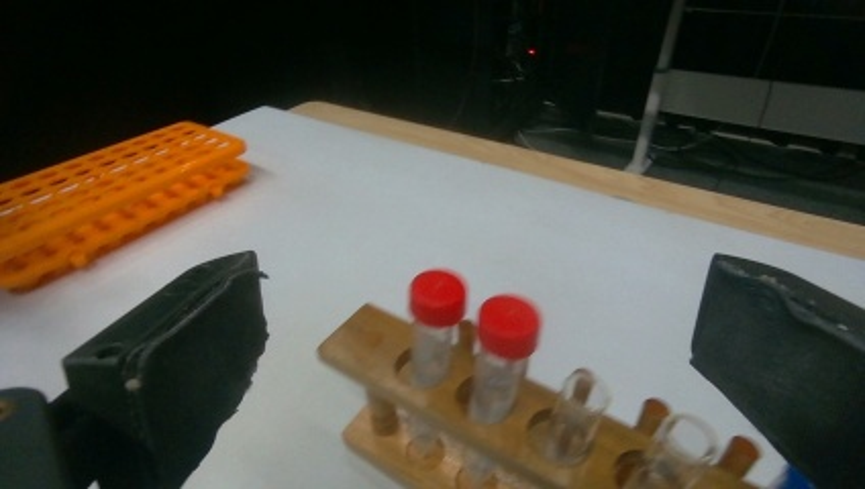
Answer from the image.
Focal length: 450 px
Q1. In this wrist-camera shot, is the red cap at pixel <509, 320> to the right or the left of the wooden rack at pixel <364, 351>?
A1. right

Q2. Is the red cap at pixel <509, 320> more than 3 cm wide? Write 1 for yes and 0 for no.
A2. 0

